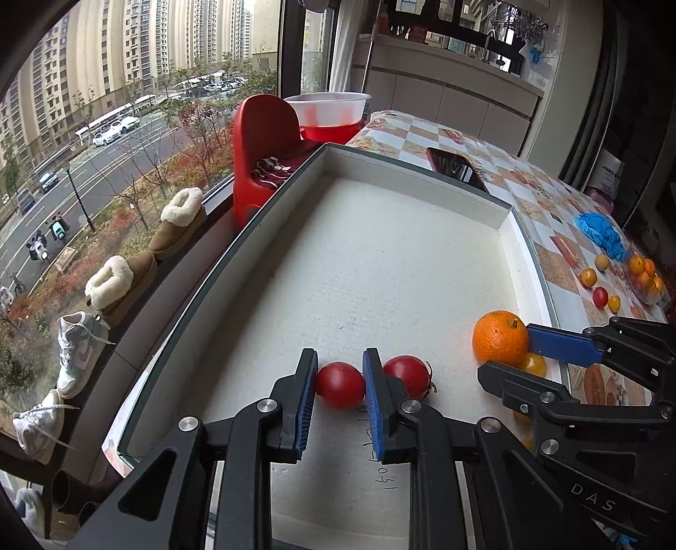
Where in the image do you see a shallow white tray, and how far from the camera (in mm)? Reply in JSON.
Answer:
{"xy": [380, 262], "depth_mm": 185}

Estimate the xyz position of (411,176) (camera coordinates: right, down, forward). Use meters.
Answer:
(0.071, -0.114, 0.239)

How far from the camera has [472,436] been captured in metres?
0.07

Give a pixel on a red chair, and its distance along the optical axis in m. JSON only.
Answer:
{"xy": [262, 139], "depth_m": 0.737}

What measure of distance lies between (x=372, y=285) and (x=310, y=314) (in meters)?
0.05

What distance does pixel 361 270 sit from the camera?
178 millimetres

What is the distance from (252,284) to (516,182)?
1.567ft

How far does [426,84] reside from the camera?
3.677 feet

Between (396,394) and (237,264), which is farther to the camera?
(237,264)

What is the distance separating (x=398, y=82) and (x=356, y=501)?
5.677ft

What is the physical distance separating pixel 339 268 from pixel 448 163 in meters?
0.28

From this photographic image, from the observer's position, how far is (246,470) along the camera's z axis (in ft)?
0.17

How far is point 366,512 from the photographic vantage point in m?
0.09

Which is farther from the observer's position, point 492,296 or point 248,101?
point 248,101

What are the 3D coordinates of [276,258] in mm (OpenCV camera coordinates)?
(-44, -21, 175)

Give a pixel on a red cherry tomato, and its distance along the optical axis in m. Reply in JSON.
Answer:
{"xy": [341, 385], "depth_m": 0.107}

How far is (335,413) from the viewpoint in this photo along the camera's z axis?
0.12 metres

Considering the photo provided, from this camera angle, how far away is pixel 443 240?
0.21 metres

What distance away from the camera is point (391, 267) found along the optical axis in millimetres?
183

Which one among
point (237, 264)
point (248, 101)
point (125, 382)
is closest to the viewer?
point (237, 264)
